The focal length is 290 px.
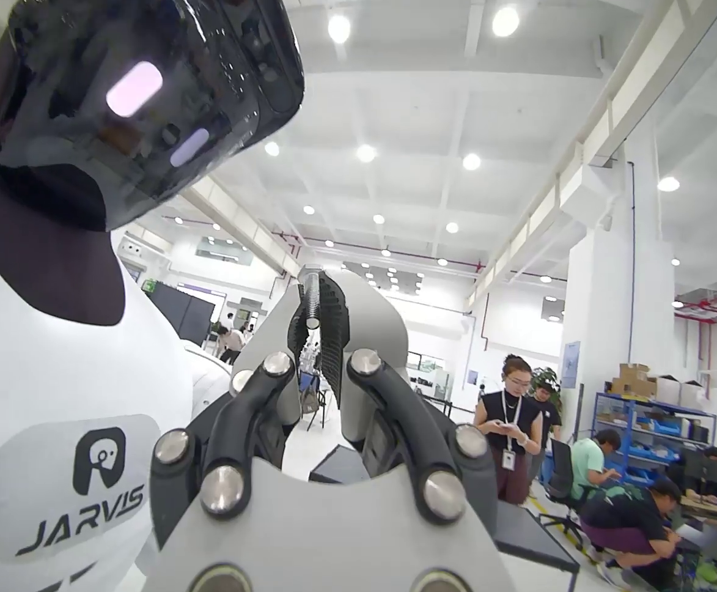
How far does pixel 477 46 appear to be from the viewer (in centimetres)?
296.9

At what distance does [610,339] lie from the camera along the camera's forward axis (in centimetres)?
389.0

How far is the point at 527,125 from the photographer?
11.991ft

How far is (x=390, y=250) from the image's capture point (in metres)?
7.318

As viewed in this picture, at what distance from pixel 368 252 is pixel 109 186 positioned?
736.1cm

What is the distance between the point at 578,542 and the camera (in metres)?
2.835

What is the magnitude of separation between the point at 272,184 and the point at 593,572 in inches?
261.78

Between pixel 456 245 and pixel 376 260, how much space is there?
1.974 metres

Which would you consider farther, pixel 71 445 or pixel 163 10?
pixel 163 10

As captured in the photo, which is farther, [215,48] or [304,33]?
[304,33]

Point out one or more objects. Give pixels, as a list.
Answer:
- silver threaded bolt (311, 303)

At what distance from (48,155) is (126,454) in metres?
0.185

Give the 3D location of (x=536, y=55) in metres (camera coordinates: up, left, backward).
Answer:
(2.517, -1.868, -2.974)

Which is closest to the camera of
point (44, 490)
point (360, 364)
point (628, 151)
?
point (360, 364)

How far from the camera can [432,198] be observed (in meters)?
5.199

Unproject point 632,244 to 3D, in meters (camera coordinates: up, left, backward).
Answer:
(0.686, -3.642, -3.944)

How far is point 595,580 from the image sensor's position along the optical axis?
2277mm

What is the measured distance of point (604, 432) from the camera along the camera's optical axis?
336.9cm
